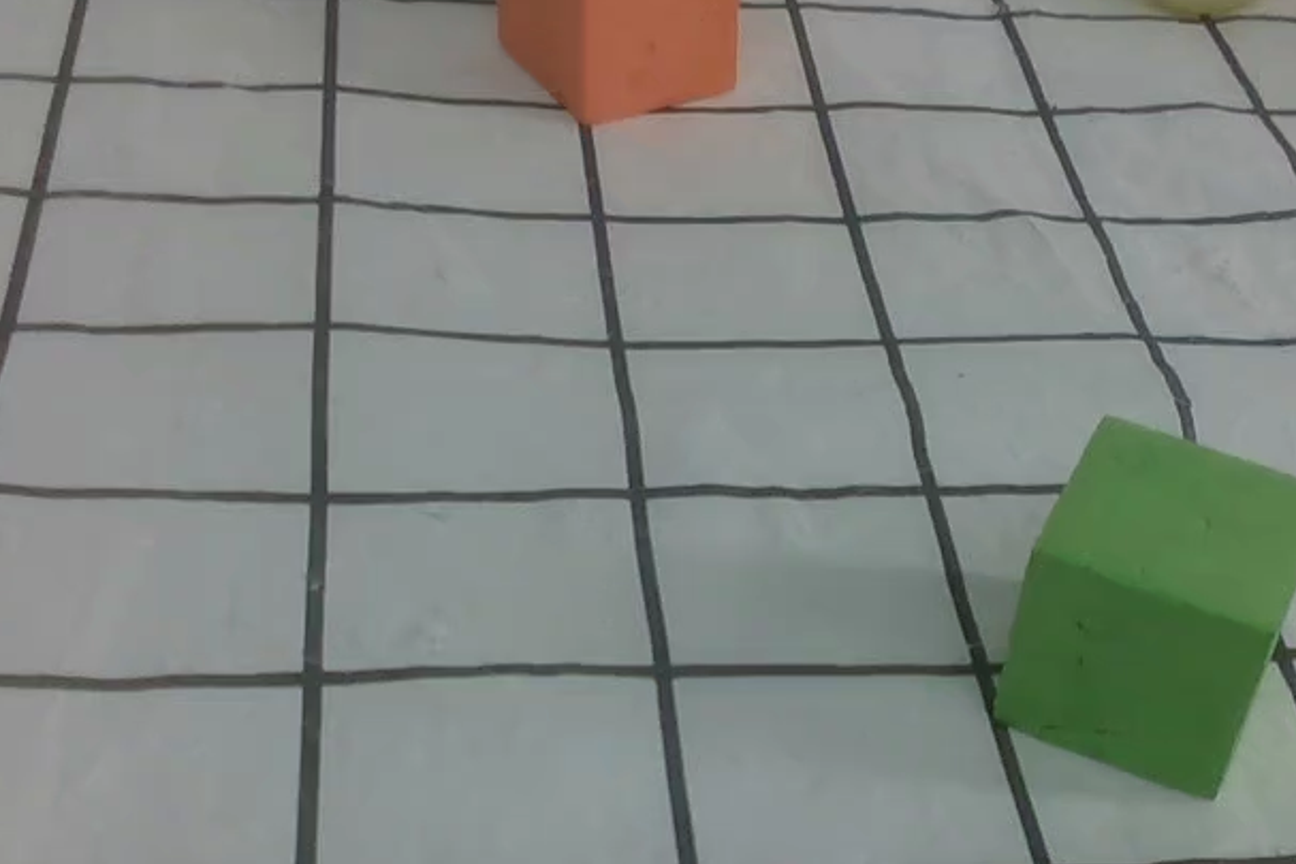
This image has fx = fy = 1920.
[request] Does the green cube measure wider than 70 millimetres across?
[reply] no
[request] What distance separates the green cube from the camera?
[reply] Around 264 millimetres.
